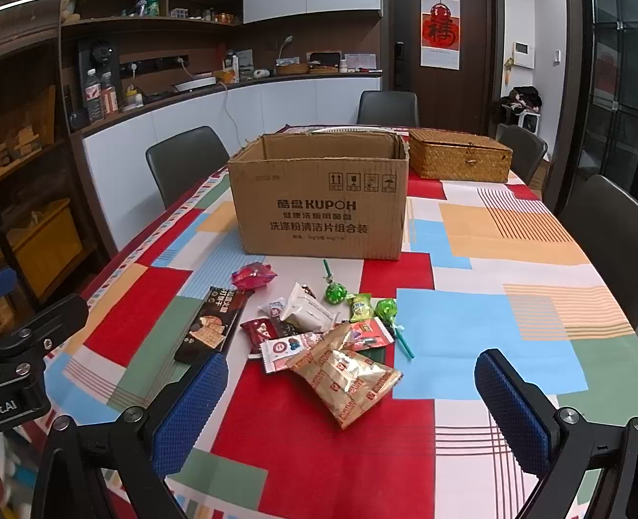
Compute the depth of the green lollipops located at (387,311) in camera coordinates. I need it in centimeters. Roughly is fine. 31
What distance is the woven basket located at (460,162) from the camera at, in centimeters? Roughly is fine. 64
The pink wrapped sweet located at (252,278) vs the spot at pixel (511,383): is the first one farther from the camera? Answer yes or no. yes
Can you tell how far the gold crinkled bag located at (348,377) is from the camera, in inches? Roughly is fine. 9
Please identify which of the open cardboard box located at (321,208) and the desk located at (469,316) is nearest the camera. desk
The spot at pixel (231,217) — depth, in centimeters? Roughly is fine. 57
